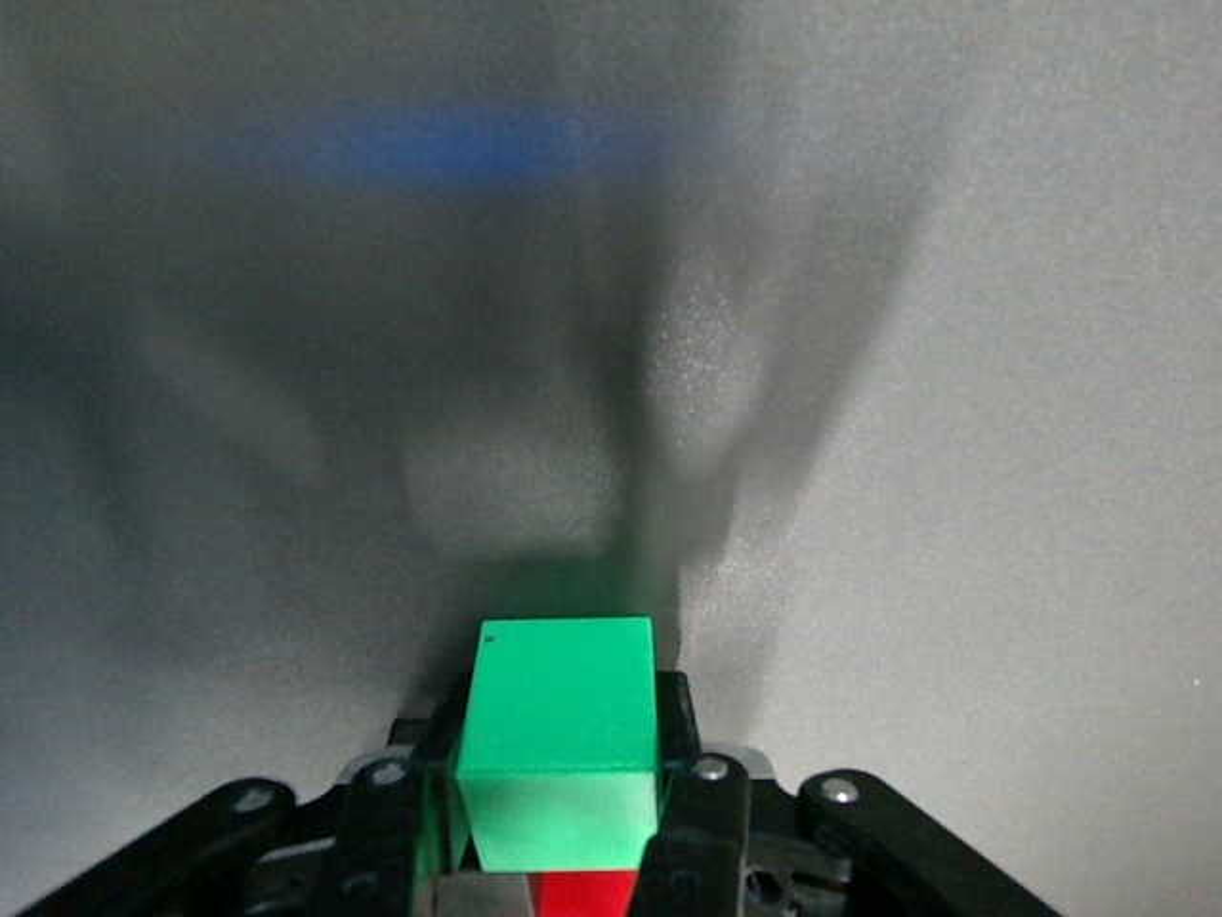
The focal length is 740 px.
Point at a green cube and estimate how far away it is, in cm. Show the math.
Location: (558, 759)
Edge pixels: (553, 619), (560, 870)
Size in the image = √((560 − 553)² + (870 − 619)²) = 251 px
Physical size ≈ 4.6 cm
Distance from the camera = focal length × physical size / size in the image = 740 × 4.6 / 251 = 13.6 cm
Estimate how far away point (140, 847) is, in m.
0.101
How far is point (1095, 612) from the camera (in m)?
0.150
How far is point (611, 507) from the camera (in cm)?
13.5
